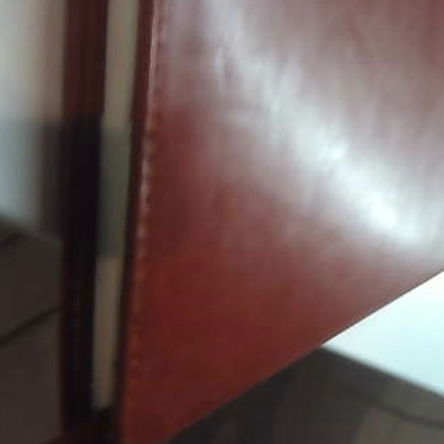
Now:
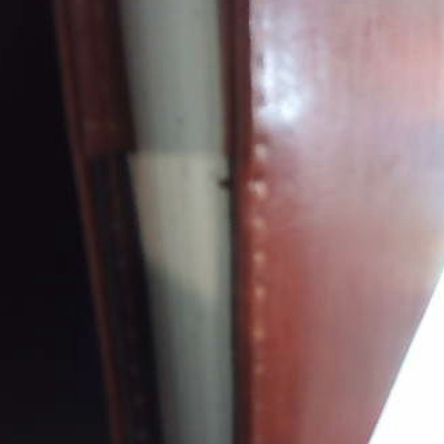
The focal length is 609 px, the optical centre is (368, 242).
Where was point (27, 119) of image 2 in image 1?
out of view
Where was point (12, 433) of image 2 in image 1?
out of view
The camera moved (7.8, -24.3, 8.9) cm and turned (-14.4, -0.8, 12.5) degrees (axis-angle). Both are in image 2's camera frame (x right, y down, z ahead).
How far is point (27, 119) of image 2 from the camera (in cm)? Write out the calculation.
In image 1: out of view, so can't triangulate
Estimated depth ≈ 9.8 cm
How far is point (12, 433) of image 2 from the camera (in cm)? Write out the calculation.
In image 1: out of view, so can't triangulate
Estimated depth ≈ 10.4 cm
